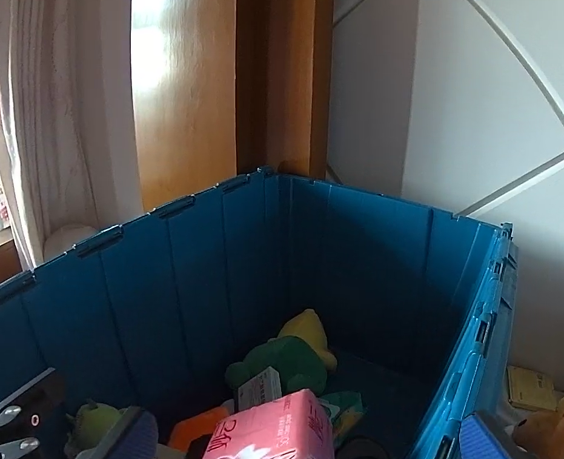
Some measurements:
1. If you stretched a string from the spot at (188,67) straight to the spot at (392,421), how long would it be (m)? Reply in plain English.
The Euclidean distance from the spot at (188,67) to the spot at (392,421) measures 0.681 metres.
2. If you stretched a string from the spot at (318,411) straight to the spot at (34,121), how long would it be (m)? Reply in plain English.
The Euclidean distance from the spot at (318,411) to the spot at (34,121) measures 1.208 metres.
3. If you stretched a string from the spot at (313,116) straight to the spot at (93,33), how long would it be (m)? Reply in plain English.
The Euclidean distance from the spot at (313,116) to the spot at (93,33) measures 0.962 metres.
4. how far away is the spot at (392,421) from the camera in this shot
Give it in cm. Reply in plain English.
In this image, the depth of the spot at (392,421) is roughly 47.8 centimetres.
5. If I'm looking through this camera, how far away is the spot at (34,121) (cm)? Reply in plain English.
The spot at (34,121) lies at roughly 97.4 centimetres from the camera.
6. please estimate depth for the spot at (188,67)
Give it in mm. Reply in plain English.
The range from the camera to the spot at (188,67) is 621 millimetres.
